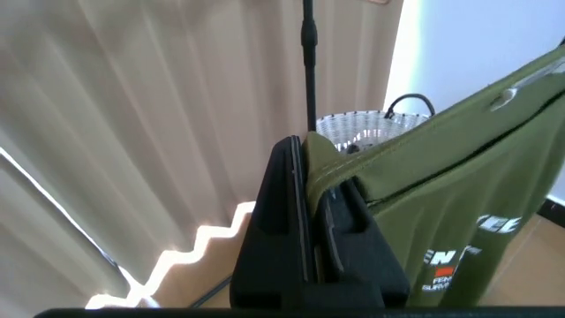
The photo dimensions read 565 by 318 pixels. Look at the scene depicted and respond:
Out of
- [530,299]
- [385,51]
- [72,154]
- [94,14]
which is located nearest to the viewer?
[94,14]

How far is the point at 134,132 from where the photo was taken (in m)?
0.76

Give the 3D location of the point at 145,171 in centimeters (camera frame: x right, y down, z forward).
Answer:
(-37.8, 4.0, 81.9)

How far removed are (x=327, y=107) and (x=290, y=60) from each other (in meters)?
0.31

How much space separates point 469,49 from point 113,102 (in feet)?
4.03

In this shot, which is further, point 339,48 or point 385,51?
point 385,51

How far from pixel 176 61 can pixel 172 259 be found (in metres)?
0.75

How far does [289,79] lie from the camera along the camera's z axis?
38.56 inches

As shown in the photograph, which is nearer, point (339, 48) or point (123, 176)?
point (123, 176)

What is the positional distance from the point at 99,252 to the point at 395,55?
1.39 meters

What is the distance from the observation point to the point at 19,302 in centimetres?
79.5

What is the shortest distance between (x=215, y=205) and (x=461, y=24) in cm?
113.7

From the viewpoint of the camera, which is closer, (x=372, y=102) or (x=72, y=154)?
(x=72, y=154)

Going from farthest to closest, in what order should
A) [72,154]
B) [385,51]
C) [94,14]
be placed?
[385,51] > [72,154] > [94,14]

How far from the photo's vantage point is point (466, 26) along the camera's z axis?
106.1 cm

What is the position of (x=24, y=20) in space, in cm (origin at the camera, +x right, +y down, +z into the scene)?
(-45.8, -24.7, 52.1)

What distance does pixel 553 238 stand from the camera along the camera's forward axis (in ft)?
3.45

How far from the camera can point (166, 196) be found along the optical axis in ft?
3.01

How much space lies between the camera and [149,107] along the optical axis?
749mm

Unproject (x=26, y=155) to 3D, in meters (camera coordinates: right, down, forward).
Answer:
(-0.550, -0.004, 0.627)

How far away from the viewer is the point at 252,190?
116.1 centimetres

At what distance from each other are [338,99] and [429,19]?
46.8 centimetres

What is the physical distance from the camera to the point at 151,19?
2.083 ft
